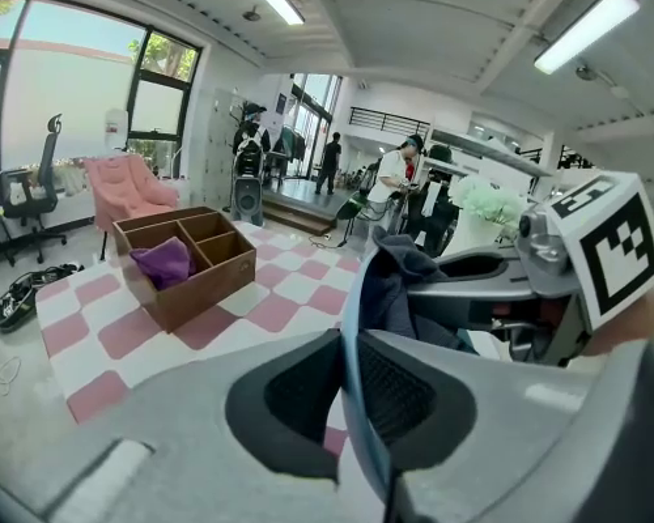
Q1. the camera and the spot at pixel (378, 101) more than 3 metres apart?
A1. Yep

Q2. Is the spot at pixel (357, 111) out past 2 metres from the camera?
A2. Yep

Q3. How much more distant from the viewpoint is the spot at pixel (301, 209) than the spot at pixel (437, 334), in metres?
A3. 3.18 metres

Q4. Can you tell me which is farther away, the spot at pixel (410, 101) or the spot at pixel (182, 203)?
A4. The spot at pixel (410, 101)

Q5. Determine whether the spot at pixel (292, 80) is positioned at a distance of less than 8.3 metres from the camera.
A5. Yep

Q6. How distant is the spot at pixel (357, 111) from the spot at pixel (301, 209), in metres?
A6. 3.19 metres

